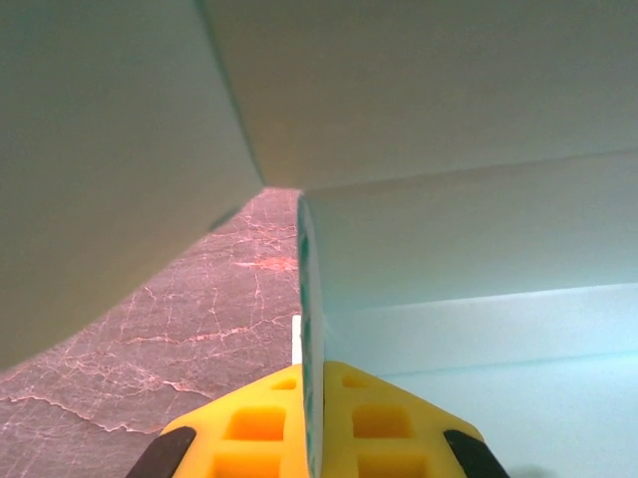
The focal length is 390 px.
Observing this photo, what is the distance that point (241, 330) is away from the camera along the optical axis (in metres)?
0.186

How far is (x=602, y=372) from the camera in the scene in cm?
15.8

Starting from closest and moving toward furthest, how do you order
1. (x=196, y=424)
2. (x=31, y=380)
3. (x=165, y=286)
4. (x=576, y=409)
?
(x=196, y=424) → (x=576, y=409) → (x=31, y=380) → (x=165, y=286)

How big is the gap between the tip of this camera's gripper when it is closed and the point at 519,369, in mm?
109

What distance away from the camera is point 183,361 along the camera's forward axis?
174mm

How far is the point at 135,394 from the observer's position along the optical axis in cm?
16.3

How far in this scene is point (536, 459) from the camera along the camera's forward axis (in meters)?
0.138

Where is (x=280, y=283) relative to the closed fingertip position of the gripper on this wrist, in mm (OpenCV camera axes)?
(-19, -12, 116)

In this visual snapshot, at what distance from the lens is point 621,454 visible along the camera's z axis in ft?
0.440

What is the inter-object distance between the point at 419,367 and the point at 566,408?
56 millimetres

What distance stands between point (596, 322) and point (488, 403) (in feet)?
0.194

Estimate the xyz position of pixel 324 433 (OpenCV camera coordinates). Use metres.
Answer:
(0.002, 0.031, 0.062)

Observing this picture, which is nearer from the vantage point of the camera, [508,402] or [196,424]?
[196,424]

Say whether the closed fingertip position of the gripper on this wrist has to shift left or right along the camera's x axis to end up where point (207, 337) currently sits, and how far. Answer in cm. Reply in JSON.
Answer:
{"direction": "left", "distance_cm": 5.1}

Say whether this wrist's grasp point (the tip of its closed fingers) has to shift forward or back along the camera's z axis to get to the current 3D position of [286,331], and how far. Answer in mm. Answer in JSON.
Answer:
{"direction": "forward", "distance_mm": 89}

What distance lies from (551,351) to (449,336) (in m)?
0.044

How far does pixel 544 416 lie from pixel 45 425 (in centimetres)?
19.5

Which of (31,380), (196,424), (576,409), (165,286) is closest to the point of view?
(196,424)

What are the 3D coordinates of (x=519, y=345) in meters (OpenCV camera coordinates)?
(0.087, 0.044, 0.164)

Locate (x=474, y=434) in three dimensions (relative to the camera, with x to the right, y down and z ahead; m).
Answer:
(0.025, 0.031, 0.061)

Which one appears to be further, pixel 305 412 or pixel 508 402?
pixel 508 402

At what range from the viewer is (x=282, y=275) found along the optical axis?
0.703ft

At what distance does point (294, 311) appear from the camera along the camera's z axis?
0.192m

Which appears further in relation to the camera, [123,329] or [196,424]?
[123,329]

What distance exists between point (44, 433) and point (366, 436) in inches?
5.73

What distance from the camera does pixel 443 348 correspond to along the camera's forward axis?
0.162m

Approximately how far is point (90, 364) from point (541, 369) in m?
0.196
